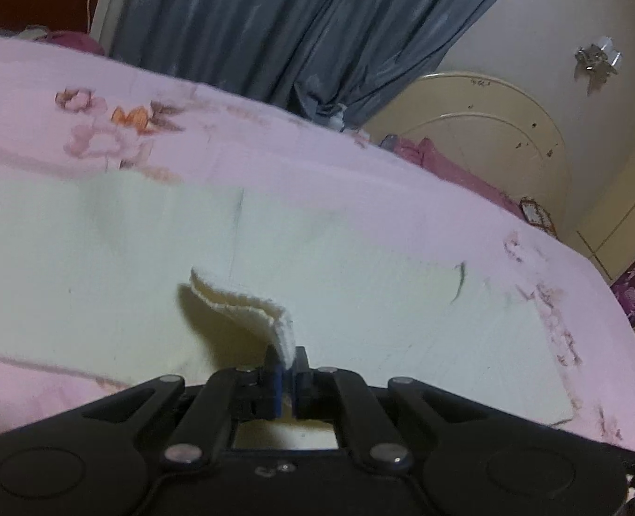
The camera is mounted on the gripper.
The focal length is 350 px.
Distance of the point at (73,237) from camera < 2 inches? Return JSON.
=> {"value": false}
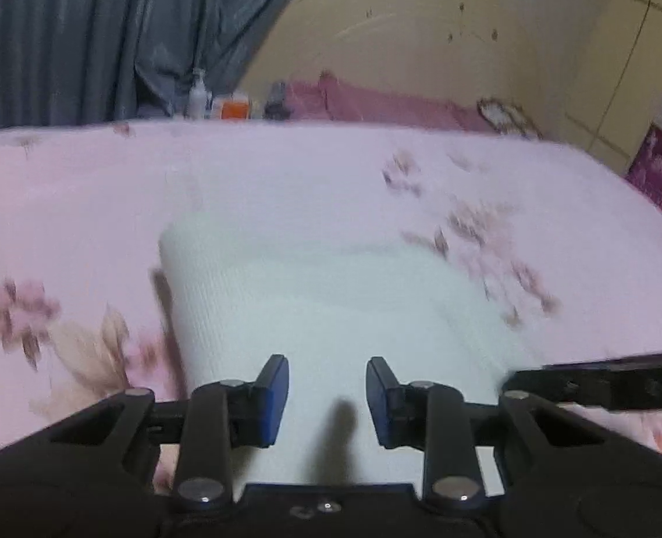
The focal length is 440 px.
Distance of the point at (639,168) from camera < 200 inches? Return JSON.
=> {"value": true}
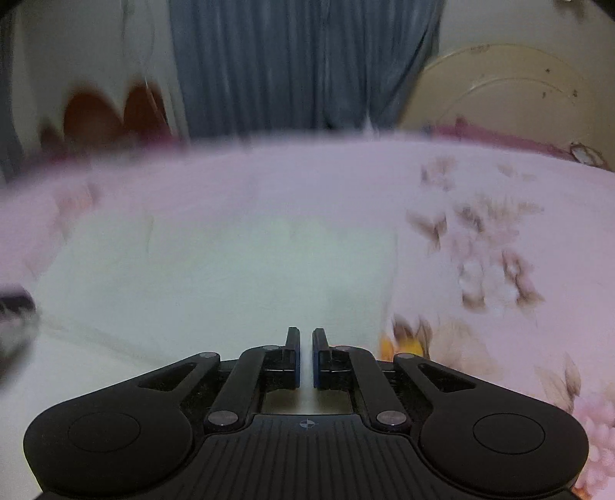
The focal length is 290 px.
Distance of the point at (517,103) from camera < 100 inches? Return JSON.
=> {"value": true}
